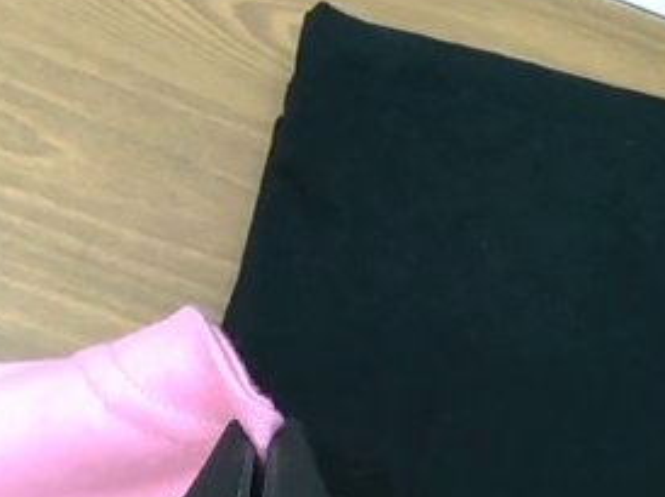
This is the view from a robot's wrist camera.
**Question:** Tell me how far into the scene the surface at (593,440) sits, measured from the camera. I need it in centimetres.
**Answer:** The range from the camera to the surface at (593,440) is 27.3 centimetres.

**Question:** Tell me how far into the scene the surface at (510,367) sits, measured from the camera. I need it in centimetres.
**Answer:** The range from the camera to the surface at (510,367) is 28.1 centimetres.

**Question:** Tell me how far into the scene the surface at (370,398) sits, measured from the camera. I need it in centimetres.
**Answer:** The range from the camera to the surface at (370,398) is 27.6 centimetres.

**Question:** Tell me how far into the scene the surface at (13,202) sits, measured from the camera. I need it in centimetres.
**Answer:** The range from the camera to the surface at (13,202) is 31.8 centimetres.

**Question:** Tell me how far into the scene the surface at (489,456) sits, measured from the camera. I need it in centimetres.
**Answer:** The range from the camera to the surface at (489,456) is 26.9 centimetres.

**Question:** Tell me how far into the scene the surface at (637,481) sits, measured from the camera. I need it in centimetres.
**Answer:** The range from the camera to the surface at (637,481) is 26.9 centimetres.

